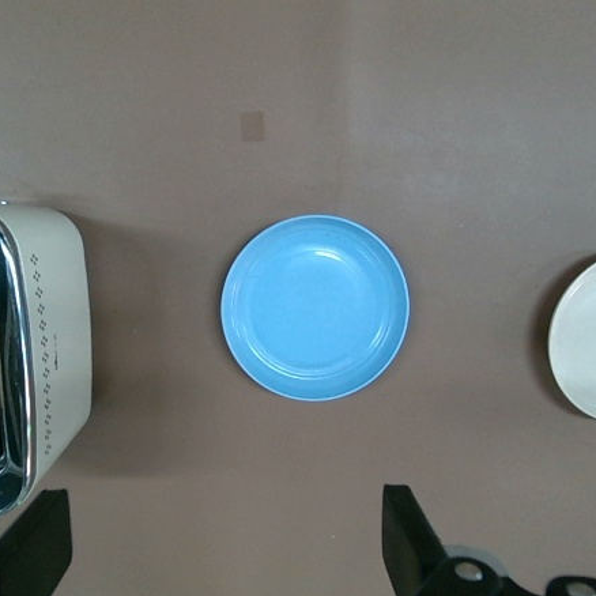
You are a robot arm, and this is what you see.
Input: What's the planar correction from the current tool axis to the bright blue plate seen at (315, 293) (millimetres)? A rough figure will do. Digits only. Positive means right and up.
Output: +65, +34
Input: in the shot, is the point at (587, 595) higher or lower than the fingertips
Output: lower
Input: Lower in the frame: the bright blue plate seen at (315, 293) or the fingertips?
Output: the fingertips
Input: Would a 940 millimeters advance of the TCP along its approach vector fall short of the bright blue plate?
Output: nope
